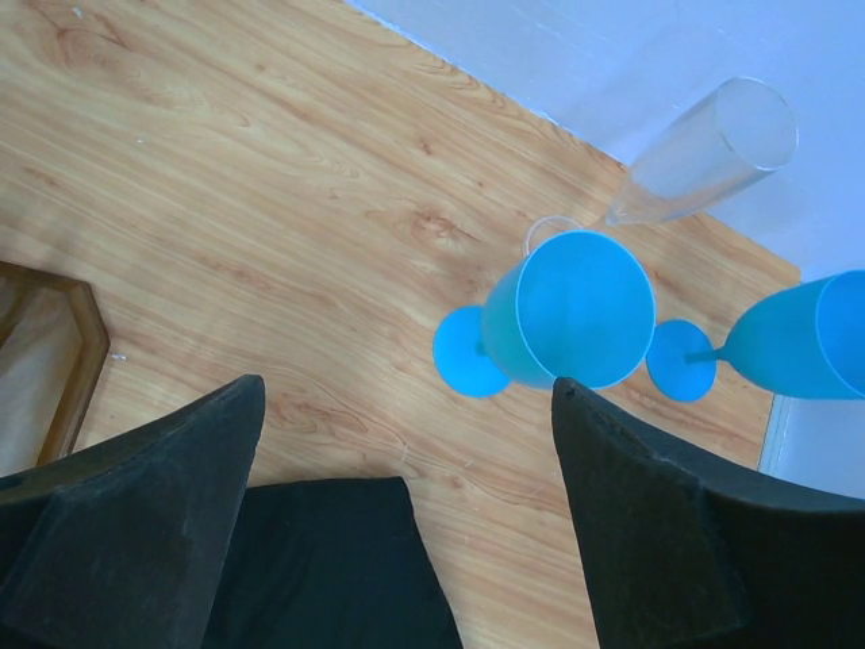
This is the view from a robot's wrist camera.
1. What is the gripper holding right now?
Nothing
2. Approach-axis distance from fingertips to the blue goblet at (568, 310), please. Report lengths in m. Roughly is fine. Just the number.
0.15
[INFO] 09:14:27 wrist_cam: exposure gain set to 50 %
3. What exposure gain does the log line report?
50 %
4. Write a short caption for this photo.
Gripper above a wood-grain tabletop
5. Tell me if the blue goblet at (568, 310) is further right than the fingers. (Y/N)
Y
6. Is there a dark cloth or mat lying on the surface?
Yes, a dark cloth or mat lies near the bottom of the photo.
